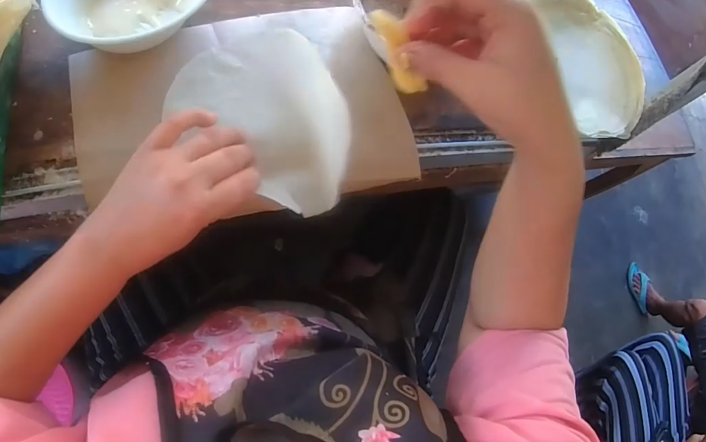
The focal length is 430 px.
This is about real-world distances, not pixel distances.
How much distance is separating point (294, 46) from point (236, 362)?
25.6 cm

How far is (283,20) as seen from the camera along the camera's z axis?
1.268ft

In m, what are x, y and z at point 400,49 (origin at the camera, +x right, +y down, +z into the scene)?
(0.032, -0.100, 0.239)

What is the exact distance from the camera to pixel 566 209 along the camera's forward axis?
252mm

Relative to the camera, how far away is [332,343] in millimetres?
365

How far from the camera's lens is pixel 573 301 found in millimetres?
1550

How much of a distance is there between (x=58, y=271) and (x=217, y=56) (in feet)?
0.76

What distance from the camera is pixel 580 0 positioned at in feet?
1.47

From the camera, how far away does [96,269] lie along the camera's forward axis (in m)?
0.25

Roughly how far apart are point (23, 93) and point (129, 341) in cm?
30.5

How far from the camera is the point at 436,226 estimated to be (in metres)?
0.66

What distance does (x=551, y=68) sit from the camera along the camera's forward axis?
20.4 cm

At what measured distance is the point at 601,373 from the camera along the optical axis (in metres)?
0.98

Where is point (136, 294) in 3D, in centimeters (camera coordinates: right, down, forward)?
(-26.0, 9.1, 46.4)

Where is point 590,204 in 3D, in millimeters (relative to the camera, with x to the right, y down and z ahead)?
(1020, -70, 1606)
